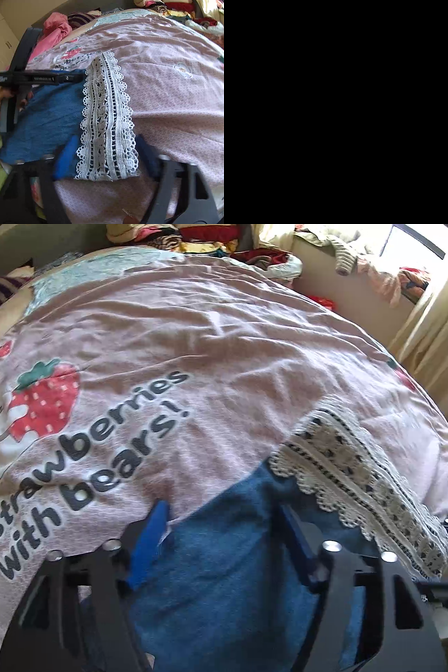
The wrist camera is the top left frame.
* **the blue denim pants at 48,117 z distance from camera:** 16.0 cm
* **the surface at 190,124 z distance from camera:** 9.6 cm
* **the surface at 85,113 z distance from camera:** 14.2 cm
* **the surface at 97,163 z distance from camera:** 9.7 cm
* **the surface at 37,62 z distance from camera:** 43.3 cm
* **the surface at 52,123 z distance from camera:** 15.1 cm
* **Distance (the blue denim pants at 48,117, the surface at 85,113):** 7.8 cm
* **the surface at 85,171 camera range:** 9.6 cm
